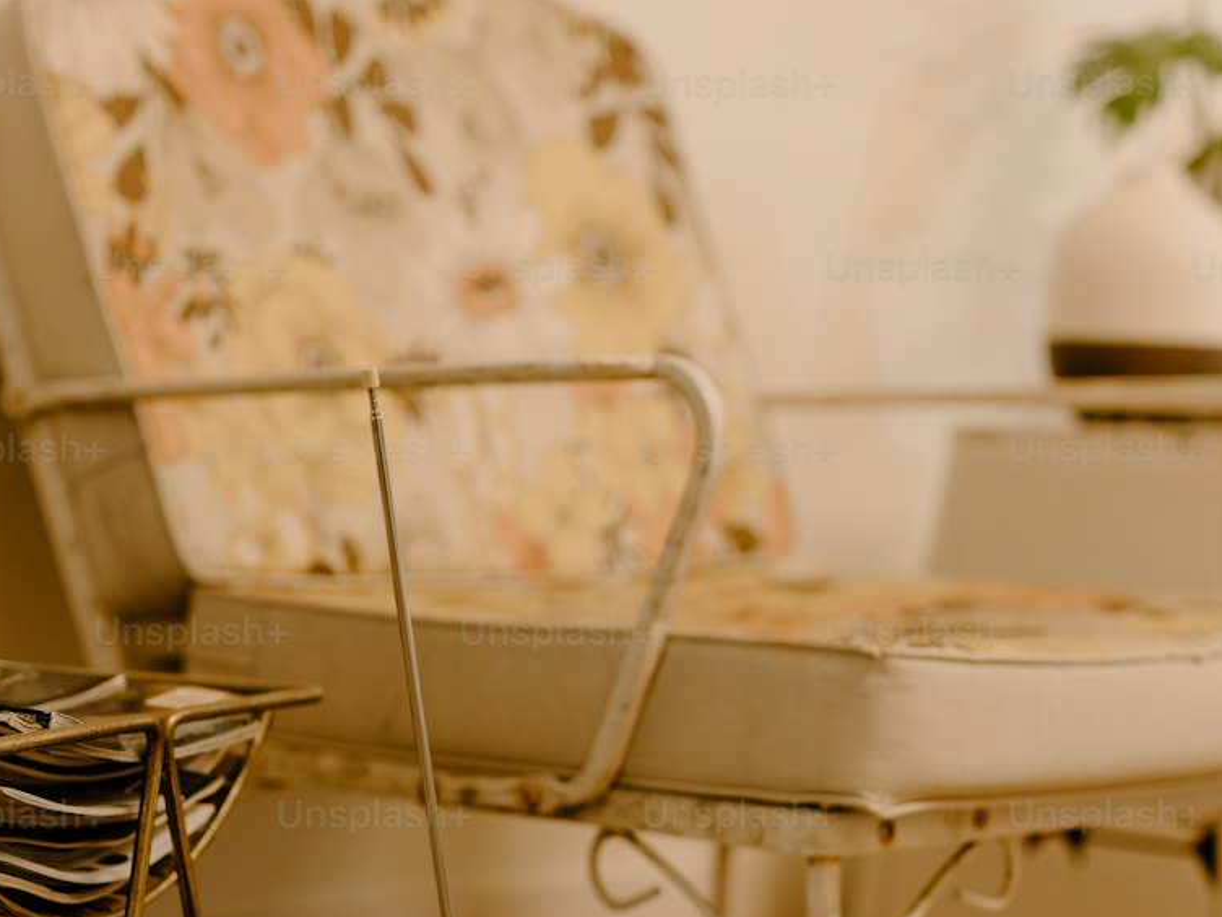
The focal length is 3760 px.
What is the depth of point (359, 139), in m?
2.21
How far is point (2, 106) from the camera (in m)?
2.06
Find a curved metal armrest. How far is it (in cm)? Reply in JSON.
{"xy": [485, 374], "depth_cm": 178.1}
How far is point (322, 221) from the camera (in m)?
2.17
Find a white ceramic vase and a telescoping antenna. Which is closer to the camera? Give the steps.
White ceramic vase: pixel (1149, 283), depth ≈ 249.4 cm
Telescoping antenna: pixel (421, 722), depth ≈ 164.4 cm
Depths: 164.4 < 249.4
Closer: telescoping antenna
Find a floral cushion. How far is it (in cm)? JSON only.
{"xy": [390, 252], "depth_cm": 220.7}
